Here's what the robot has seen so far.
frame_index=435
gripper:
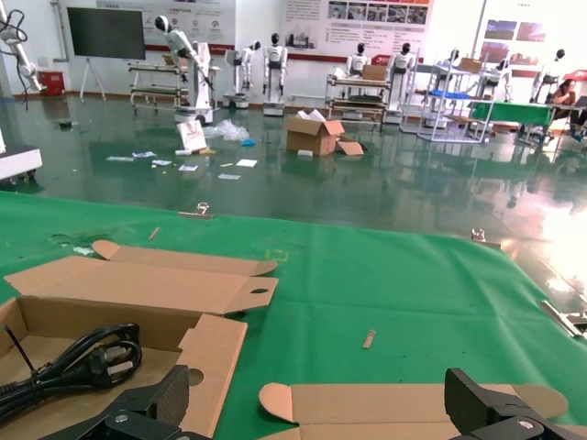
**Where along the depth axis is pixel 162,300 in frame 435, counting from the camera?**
Pixel 162,300 in frame 435 lies at roughly 42 cm from the camera.

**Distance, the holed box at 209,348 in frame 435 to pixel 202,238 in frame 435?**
Pixel 202,238 in frame 435 lies at a distance from the holed box at 209,348 in frame 435 of about 35 cm.

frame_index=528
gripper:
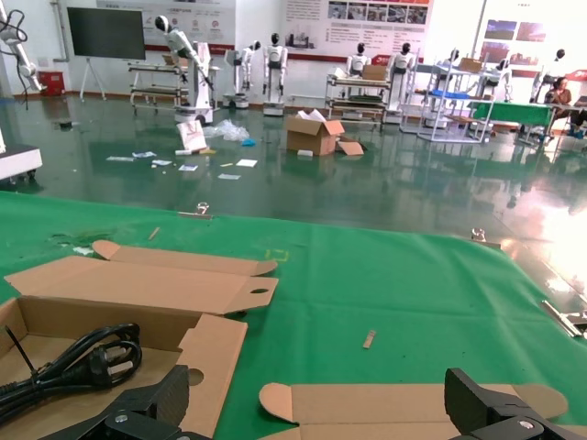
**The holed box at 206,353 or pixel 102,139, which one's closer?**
When pixel 102,139 and the holed box at 206,353 are compared by distance to the camera, the closer is the holed box at 206,353.

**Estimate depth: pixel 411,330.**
Measured from the camera, pixel 411,330 is 47 cm away.

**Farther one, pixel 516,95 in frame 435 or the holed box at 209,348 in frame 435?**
Checking pixel 516,95 in frame 435 against the holed box at 209,348 in frame 435, the farther from the camera turns out to be pixel 516,95 in frame 435.

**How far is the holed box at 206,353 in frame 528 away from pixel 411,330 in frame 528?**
The 3D distance between the holed box at 206,353 in frame 528 and pixel 411,330 in frame 528 comes to 27 cm.

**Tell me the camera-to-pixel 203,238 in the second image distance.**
From where the picture was taken, pixel 203,238 in the second image is about 67 cm away.

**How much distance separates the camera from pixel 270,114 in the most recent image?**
Pixel 270,114 in the most recent image is at a depth of 614 cm.

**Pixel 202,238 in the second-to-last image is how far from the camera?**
Relative to the camera, pixel 202,238 in the second-to-last image sits at a depth of 67 cm.

